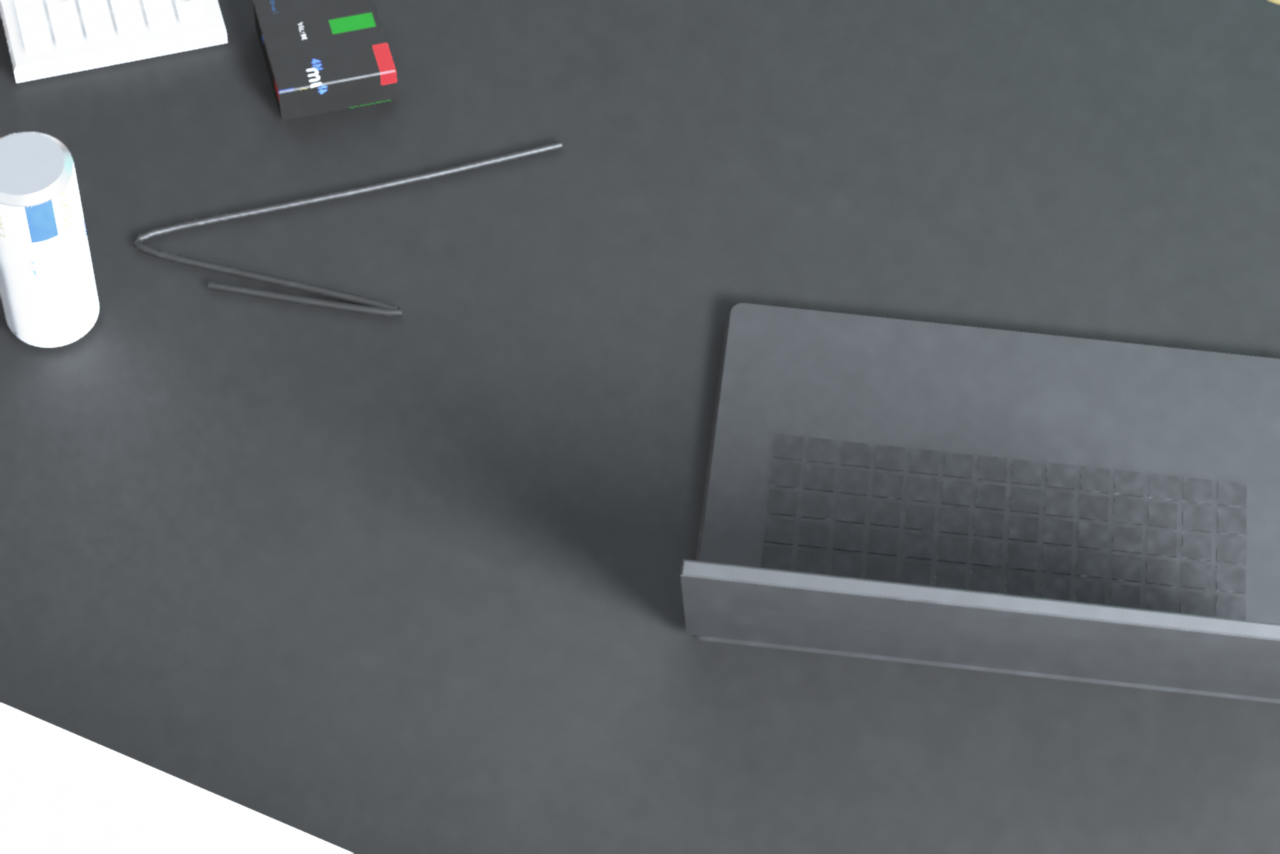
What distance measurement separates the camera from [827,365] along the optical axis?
1.87 meters

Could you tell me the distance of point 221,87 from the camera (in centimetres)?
200.3

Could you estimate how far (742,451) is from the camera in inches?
72.32

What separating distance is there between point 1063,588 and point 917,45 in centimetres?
41.3

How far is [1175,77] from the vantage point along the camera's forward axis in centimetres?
202.5

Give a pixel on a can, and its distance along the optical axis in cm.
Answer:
(43, 243), 180.5 cm

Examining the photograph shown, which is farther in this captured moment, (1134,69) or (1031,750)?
(1134,69)

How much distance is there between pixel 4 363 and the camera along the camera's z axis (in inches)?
73.88

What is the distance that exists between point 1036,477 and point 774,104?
1.039ft

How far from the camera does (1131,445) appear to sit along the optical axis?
1.84 m

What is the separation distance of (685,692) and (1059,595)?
211 mm

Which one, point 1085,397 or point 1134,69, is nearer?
point 1085,397

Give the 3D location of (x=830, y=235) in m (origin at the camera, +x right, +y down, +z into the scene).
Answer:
(0.112, -0.113, 1.945)

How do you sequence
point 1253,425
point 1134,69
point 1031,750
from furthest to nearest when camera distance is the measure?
point 1134,69 > point 1253,425 > point 1031,750

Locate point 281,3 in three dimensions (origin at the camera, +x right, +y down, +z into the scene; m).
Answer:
(-0.219, -0.258, 2.009)

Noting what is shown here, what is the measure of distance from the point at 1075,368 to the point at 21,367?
60.0 cm

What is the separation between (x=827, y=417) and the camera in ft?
6.08

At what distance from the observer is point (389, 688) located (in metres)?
1.75
